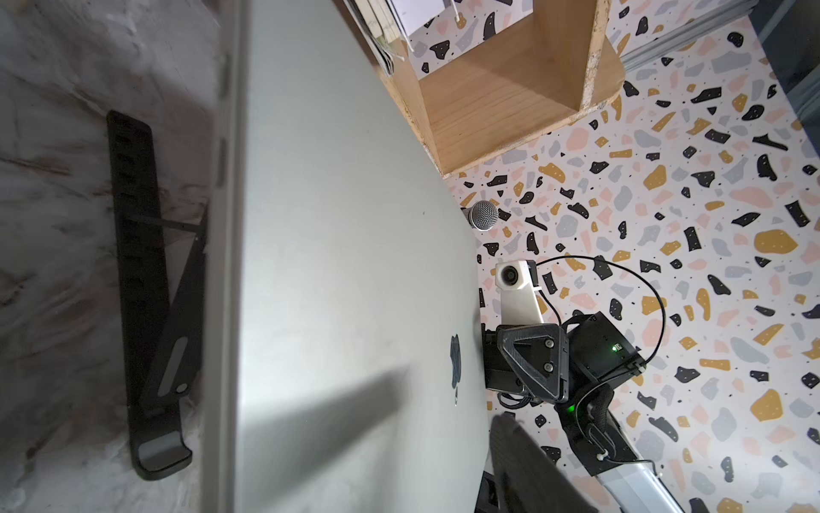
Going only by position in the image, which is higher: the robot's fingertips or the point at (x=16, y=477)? In the image, the robot's fingertips appear higher than the point at (x=16, y=477).
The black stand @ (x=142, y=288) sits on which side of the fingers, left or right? Should be left.
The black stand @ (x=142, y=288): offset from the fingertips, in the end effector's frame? You'd move 20.7 centimetres to the left, 2.8 centimetres down and 13.3 centimetres forward.
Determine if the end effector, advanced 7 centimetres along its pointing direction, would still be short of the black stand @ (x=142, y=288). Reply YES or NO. YES.
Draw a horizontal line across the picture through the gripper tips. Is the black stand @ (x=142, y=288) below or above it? The black stand @ (x=142, y=288) appears above the gripper tips in the picture.
